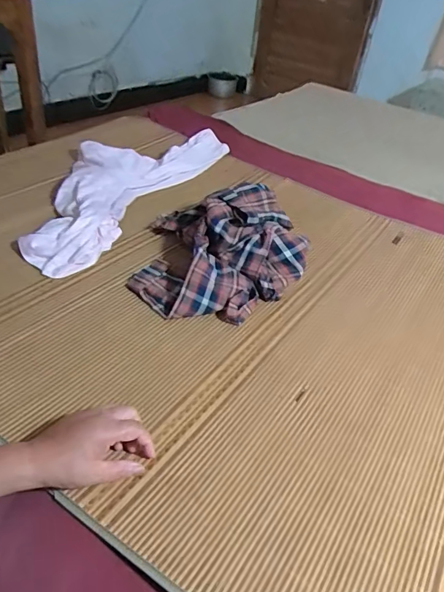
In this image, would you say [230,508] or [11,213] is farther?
[11,213]

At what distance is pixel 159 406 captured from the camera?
0.70 metres

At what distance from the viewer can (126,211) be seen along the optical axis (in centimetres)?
99.7

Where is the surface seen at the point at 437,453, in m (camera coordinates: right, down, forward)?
(0.296, 0.217, 0.619)

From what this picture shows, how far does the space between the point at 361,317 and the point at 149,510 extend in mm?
523

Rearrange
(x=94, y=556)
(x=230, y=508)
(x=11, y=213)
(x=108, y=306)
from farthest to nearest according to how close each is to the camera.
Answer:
1. (x=11, y=213)
2. (x=108, y=306)
3. (x=230, y=508)
4. (x=94, y=556)

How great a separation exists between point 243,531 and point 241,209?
1.840ft

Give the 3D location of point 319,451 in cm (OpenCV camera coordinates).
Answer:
(13.0, 20.8, 60.0)

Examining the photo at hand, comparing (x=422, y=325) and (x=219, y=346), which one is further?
(x=422, y=325)

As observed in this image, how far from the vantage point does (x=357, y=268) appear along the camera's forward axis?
38.36 inches

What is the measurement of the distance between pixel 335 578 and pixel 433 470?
214 mm

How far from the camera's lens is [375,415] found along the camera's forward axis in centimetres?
65.6

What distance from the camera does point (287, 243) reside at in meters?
0.82

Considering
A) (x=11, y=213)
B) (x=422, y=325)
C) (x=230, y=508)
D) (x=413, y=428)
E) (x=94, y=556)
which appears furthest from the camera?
(x=11, y=213)

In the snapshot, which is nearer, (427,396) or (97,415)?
(97,415)

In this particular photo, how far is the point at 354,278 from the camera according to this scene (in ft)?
3.09

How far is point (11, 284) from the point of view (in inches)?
30.16

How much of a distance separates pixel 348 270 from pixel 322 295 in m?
0.13

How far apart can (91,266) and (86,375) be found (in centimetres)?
21.2

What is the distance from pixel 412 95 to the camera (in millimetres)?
2422

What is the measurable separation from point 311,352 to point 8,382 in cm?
48.4

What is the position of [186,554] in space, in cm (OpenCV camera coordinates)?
(-3.7, 26.7, 46.7)

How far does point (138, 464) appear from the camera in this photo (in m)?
0.53
